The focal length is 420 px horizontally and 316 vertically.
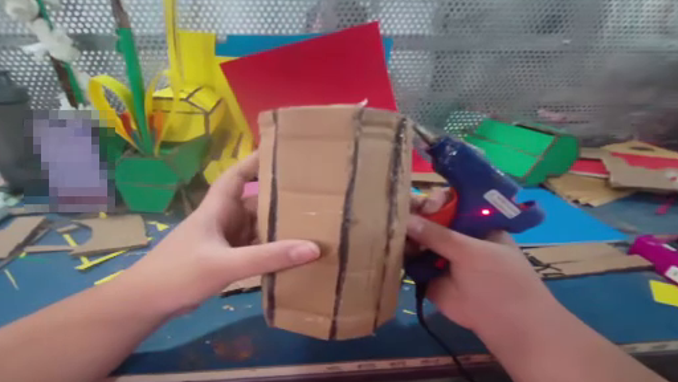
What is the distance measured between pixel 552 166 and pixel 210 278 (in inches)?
24.14

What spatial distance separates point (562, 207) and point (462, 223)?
395 mm

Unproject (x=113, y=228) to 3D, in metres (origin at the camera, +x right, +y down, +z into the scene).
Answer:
(-0.277, 0.060, 0.493)

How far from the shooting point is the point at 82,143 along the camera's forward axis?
21.34 inches

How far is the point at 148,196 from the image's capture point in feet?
1.743

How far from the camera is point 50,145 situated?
0.529m

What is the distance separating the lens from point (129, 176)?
0.523 m

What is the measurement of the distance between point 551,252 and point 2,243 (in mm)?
615

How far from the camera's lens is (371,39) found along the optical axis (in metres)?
0.723

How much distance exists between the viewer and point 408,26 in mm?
2296

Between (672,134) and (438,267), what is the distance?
0.964 meters

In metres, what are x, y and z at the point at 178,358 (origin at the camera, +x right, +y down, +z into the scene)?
(-0.122, 0.168, 0.288)

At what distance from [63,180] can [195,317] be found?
342 millimetres

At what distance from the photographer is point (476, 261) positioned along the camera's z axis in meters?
0.281

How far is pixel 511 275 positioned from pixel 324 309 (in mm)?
125

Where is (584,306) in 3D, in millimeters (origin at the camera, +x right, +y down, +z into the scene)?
(228, 144, 398)

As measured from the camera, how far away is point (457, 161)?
0.291m

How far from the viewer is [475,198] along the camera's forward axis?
11.62 inches
